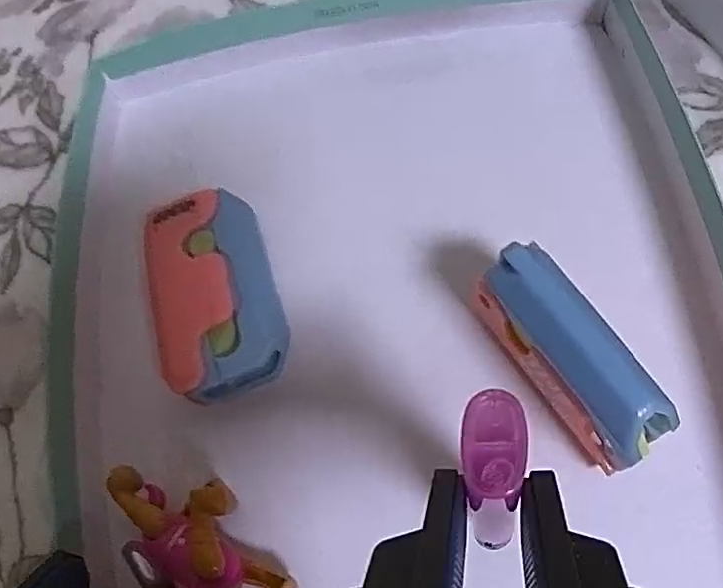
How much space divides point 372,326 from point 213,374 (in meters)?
0.054

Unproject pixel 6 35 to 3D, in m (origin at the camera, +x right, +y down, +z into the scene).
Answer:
(-0.224, -0.155, 0.304)

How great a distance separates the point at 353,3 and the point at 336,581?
0.213m

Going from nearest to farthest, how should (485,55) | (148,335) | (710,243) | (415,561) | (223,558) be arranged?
1. (415,561)
2. (223,558)
3. (710,243)
4. (148,335)
5. (485,55)

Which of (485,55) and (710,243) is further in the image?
(485,55)

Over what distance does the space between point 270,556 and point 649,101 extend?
21.2cm

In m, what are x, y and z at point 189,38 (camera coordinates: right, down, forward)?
(-0.076, -0.106, 0.235)

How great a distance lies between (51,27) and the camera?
0.974 feet

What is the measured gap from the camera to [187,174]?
0.237 m

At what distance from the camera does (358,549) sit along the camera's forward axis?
17.7 cm

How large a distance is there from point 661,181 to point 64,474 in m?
0.234

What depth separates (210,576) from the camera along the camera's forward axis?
157 mm

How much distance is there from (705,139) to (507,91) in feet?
0.274

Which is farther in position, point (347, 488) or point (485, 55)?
point (485, 55)

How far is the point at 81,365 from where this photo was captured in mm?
203

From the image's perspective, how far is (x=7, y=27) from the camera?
0.307 meters

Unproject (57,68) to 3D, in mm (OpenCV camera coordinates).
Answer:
(-166, -118, 282)

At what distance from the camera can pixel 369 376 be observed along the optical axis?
19.6 centimetres

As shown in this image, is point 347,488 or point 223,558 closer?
point 223,558

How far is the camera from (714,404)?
0.573 feet

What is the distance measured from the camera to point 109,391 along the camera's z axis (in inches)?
8.22

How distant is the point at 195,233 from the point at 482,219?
0.100 metres

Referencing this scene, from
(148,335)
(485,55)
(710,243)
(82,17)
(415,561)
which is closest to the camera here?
(415,561)
